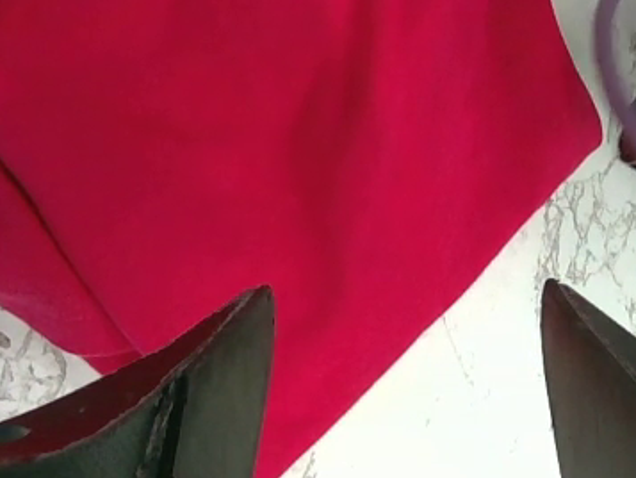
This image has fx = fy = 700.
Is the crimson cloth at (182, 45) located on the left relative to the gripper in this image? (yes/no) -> yes
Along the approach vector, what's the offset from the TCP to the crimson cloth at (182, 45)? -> Depth-wise, along the approach, the crimson cloth at (182, 45) lies in front of the fingers by 8.2 cm.
